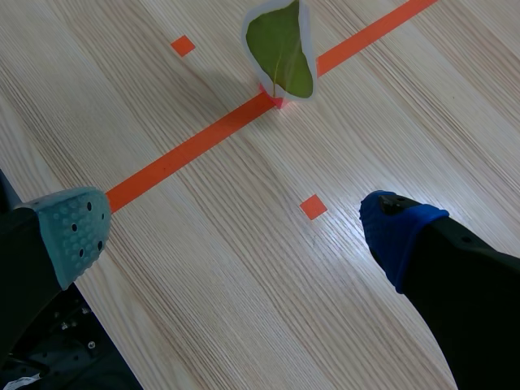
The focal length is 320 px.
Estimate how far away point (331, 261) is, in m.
0.30
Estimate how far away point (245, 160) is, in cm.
31.6
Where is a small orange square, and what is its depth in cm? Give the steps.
Location: (313, 206)
Endpoints: (307, 199), (319, 215)
Apparent size = sqrt((319 - 307)**2 + (215 - 199)**2) = 20 px
True size ~ 1.9 cm
Depth = focal length * true size / apparent size = 320 * 1.9 / 20 = 30.4 cm
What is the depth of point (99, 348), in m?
0.45
